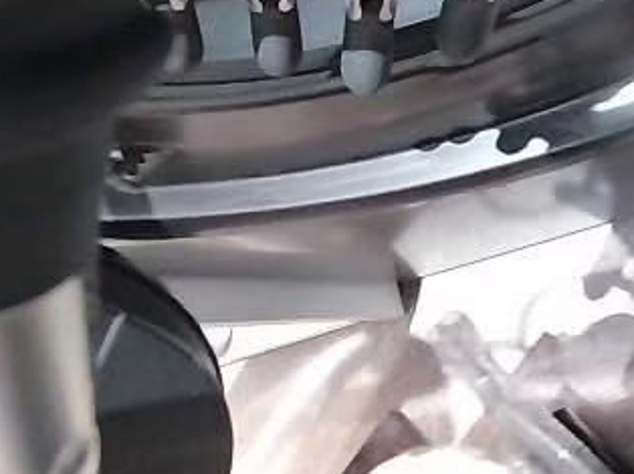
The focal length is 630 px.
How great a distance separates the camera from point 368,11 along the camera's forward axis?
15.8cm

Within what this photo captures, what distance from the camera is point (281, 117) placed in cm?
24.1

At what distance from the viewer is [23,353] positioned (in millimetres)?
73

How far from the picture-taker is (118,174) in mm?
260

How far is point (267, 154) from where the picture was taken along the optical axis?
0.261 metres

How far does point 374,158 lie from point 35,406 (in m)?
0.208

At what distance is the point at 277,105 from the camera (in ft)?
0.769

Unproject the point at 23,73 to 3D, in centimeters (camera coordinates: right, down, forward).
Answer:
(-2.6, -1.5, 5.6)

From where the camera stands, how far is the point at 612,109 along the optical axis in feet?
0.786

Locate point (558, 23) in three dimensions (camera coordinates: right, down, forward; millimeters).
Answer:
(78, -69, 209)

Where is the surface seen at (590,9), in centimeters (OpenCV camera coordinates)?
(8.6, -7.2, 20.4)

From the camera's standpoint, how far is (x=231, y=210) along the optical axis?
0.279m

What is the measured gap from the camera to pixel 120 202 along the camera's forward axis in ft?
0.878
